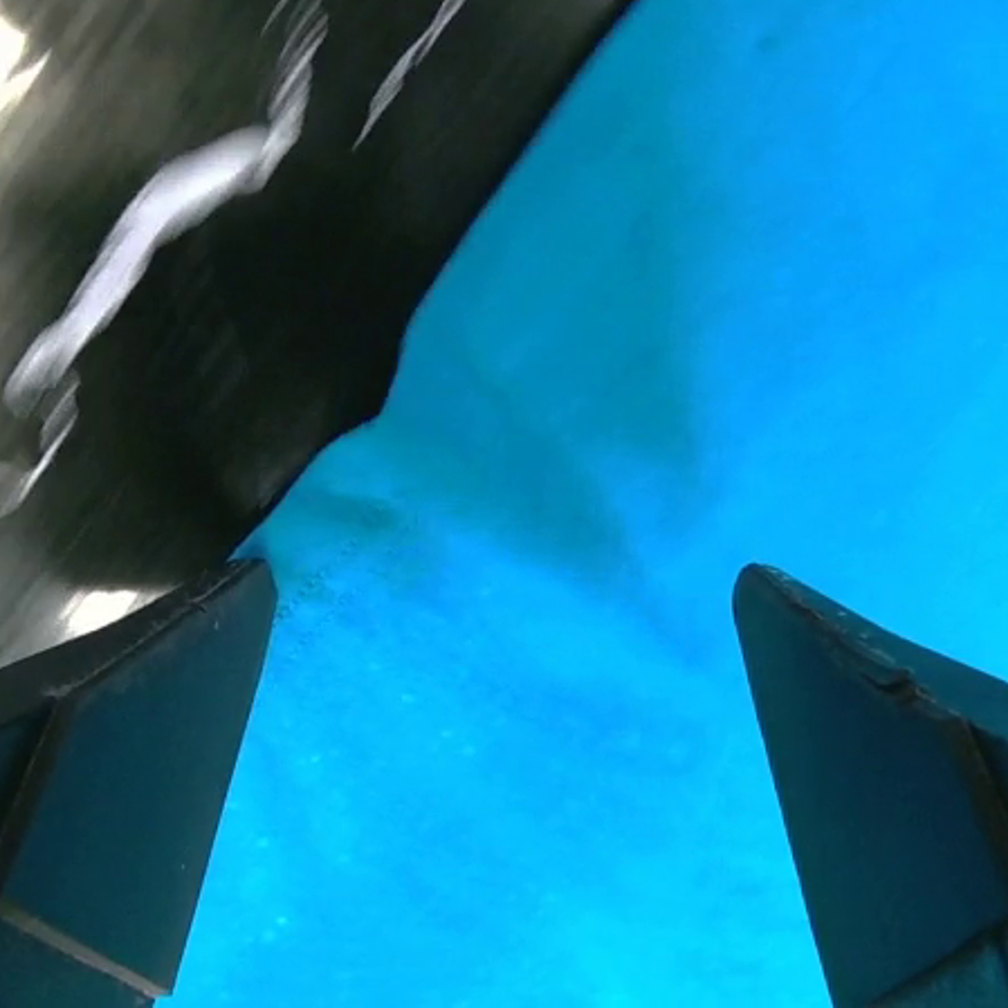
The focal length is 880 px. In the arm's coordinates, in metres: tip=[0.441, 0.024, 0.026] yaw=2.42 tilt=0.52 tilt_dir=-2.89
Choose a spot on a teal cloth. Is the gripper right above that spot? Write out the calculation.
Teal cloth: at (816, 301)
Spot straight below the gripper: (476, 554)
Gap right in the picture ≈ 0.065 m
Gap up in the picture ≈ 0.043 m
Picture right, in the arm's axes = (cos(yaw), sin(yaw)) = (cos(2.42), sin(2.42)) = (-0.751, 0.661)
Picture up, in the arm's axes = (-sin(yaw), cos(yaw)) = (-0.661, -0.751)
Move = gap right × picture right + gap up × picture up = 0.065 × (-0.751, 0.661) + 0.043 × (-0.661, -0.751) = (-0.077, 0.011) m
New position = tip + move = (0.441, 0.024) + (-0.077, 0.011) = (0.364, 0.035) m
Length of the move = √((-0.077)² + 0.011²) = 0.078 m
Lined up (within 0.02 m)? 0.078 ≥ 0.02, so no
